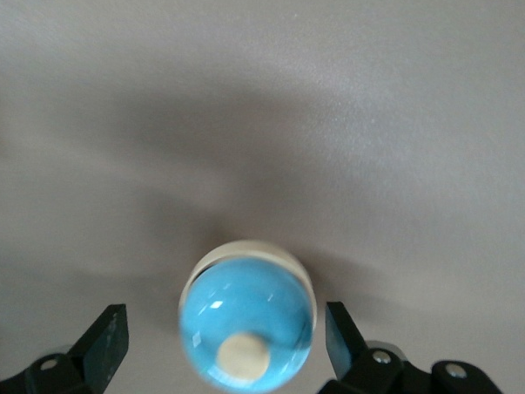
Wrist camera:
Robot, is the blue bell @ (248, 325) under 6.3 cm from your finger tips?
Yep.
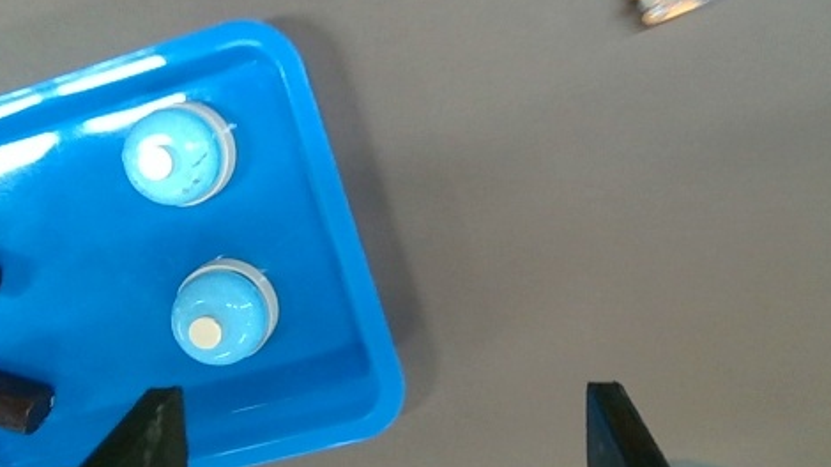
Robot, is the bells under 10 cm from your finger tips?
Nope.
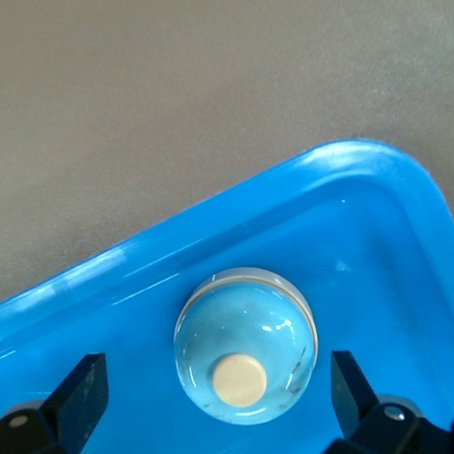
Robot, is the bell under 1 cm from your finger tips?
Nope.
